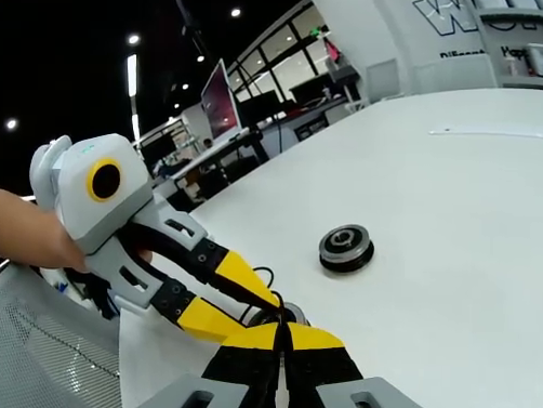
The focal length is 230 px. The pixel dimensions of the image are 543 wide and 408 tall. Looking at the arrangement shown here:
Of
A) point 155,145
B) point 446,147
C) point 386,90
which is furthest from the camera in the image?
point 155,145

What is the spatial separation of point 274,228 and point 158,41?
3.443 m

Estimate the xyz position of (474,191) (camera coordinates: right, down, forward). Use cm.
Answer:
(19.8, -1.5, 16.0)

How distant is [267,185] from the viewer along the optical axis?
18.20 inches

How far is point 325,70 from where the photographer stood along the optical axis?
10.591 feet

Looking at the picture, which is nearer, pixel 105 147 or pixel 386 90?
pixel 105 147

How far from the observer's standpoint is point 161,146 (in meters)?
3.380

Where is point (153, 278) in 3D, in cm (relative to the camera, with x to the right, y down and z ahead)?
(-7.4, 4.5, 12.3)

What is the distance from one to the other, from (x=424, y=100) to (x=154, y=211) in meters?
0.896

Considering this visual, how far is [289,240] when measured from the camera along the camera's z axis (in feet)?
0.796

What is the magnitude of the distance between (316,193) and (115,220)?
0.842 ft

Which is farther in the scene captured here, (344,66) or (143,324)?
(344,66)

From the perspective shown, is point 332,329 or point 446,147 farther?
point 446,147

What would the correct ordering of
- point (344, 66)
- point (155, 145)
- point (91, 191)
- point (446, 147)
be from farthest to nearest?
point (155, 145) > point (344, 66) > point (446, 147) > point (91, 191)

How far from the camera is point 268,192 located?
1.373 ft

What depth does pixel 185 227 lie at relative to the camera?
0.520 feet

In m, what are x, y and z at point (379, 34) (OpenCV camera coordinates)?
(1.027, -1.689, 1.610)

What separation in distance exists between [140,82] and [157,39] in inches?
40.26

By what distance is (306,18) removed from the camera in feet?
9.113

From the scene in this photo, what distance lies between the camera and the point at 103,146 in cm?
11.3

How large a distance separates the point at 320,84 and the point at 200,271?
10.460ft

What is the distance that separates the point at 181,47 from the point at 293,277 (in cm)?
387.3

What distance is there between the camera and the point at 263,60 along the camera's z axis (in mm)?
3880
